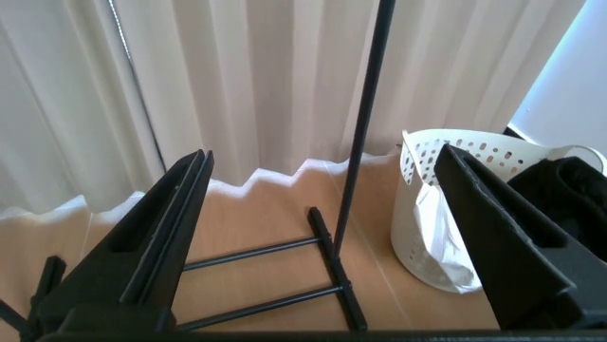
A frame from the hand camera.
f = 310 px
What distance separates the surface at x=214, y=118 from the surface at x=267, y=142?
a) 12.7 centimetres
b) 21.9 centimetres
b
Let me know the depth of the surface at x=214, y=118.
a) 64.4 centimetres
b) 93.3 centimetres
b
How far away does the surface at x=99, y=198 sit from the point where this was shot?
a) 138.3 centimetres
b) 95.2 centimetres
b
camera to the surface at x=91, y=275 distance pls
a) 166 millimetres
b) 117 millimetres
b
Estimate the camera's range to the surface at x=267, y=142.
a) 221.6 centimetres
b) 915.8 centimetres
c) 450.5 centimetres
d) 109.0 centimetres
d
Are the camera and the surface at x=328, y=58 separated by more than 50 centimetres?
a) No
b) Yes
b
